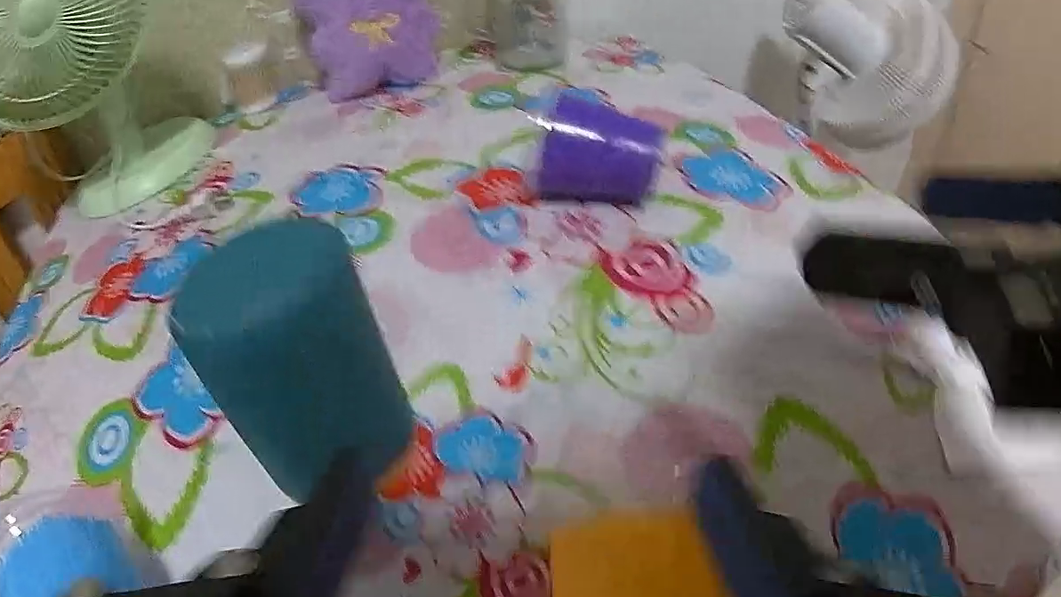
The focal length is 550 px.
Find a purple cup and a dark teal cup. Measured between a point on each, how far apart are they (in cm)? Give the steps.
Purple cup: at (597, 157), depth ≈ 31.1 cm
Dark teal cup: at (290, 349), depth ≈ 14.4 cm
Gap in the image plane ≈ 14.7 cm
Depth gap = 31.1 − 14.4 = 16.7 cm
Total distance = √(gap in the image plane² + depth gap²) = √(14.7² + 16.7²) = 22.2 cm
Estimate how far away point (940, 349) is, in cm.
23.5
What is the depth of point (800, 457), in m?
0.207
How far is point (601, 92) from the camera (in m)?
0.481
